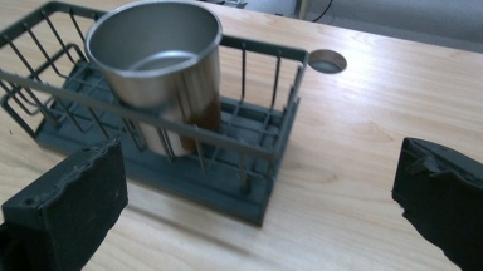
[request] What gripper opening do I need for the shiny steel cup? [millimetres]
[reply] ~66 mm
